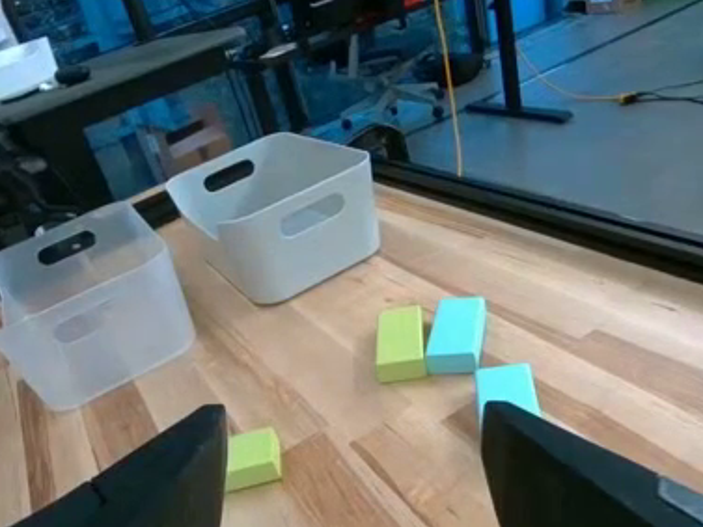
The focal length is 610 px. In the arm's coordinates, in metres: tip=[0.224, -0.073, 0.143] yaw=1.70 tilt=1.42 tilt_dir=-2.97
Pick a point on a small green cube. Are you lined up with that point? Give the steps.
Small green cube: at (252, 449)
Where the gripper would land if lowered straight down: below the image
Error right in the image ≈ -0.083 m
Error up in the image ≈ 0.172 m
Image right, in the arm's axes = (cos(yaw), sin(yaw)) = (cos(1.70), sin(1.70)) = (-0.129, 0.992)
Image up, in the arm's axes = (-sin(yaw), cos(yaw)) = (-0.992, -0.129)
Move = error right · image right + error up · image up = -0.083 · (-0.129, 0.992) + 0.172 · (-0.992, -0.129) = (-0.160, -0.105) m
Target = tip + move = (0.224, -0.073) + (-0.160, -0.105) = (0.064, -0.178) m
Length of the move = √((-0.160)² + (-0.105)²) = 0.191 m
Lined up (within 0.02 m)? 0.191 ≥ 0.02, so no
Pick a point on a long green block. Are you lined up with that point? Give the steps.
Long green block: at (401, 324)
Where the gripper would land if lowered straight down: below the image
Error right in the image ≈ 0.014 m
Error up in the image ≈ 0.258 m
Image right, in the arm's axes = (cos(yaw), sin(yaw)) = (cos(1.70), sin(1.70)) = (-0.129, 0.992)
Image up, in the arm's axes = (-sin(yaw), cos(yaw)) = (-0.992, -0.129)
Move = error right · image right + error up · image up = 0.014 · (-0.129, 0.992) + 0.258 · (-0.992, -0.129) = (-0.258, -0.019) m
Target = tip + move = (0.224, -0.073) + (-0.258, -0.019) = (-0.034, -0.092) m
Length of the move = √((-0.258)² + (-0.019)²) = 0.259 m
Lined up (within 0.02 m)? 0.259 ≥ 0.02, so no
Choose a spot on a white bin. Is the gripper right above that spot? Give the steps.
White bin: at (96, 313)
Where the gripper would land if lowered straight down: below the image
Error right in the image ≈ -0.189 m
Error up in the image ≈ 0.288 m
Image right, in the arm's axes = (cos(yaw), sin(yaw)) = (cos(1.70), sin(1.70)) = (-0.129, 0.992)
Image up, in the arm's axes = (-sin(yaw), cos(yaw)) = (-0.992, -0.129)
Move = error right · image right + error up · image up = -0.189 · (-0.129, 0.992) + 0.288 · (-0.992, -0.129) = (-0.261, -0.225) m
Target = tip + move = (0.224, -0.073) + (-0.261, -0.225) = (-0.037, -0.298) m
Length of the move = √((-0.261)² + (-0.225)²) = 0.345 m
Lined up (within 0.02 m)? 0.345 ≥ 0.02, so no
